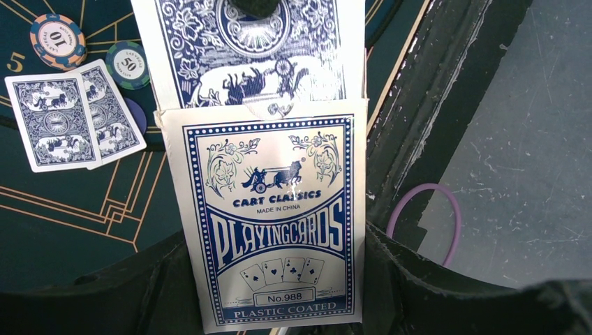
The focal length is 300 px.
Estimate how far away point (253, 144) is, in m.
0.094
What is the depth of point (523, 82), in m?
0.364
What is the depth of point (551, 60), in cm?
36.4
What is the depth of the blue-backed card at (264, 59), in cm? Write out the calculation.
Actual span ≈ 6.3 cm
Opposite edges: (147, 59), (363, 59)
Apparent span = 363 - 147 = 216 px
Distance from the camera = focal length × actual span / apparent span = 300 × 6.3 / 216 = 8.8 cm
